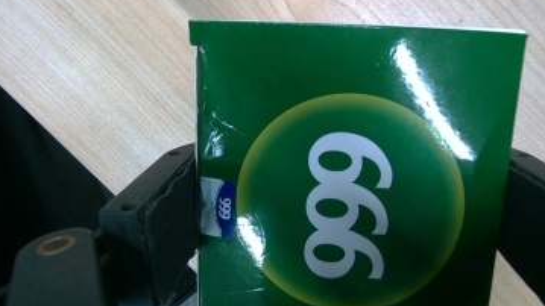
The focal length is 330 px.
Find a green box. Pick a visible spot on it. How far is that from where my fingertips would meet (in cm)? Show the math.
Where the fingertips would meet: at (338, 156), depth ≈ 11.2 cm
Green box: at (355, 118), depth ≈ 7.5 cm
Forward = object depth - fingertip depth = 7.5 - 11.2 = -3.7 cm
Right of the fingertips ≈ 0.1 cm
Down from the fingertips ≈ -1.1 cm
Distance = sqrt(forward^2 + right^2 + down^2) = sqrt((-3.7)^2 + 0.1^2 + (-1.1)^2) = 3.9 cm
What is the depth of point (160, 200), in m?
0.07
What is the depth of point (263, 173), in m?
0.08
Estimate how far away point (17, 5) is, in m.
0.16
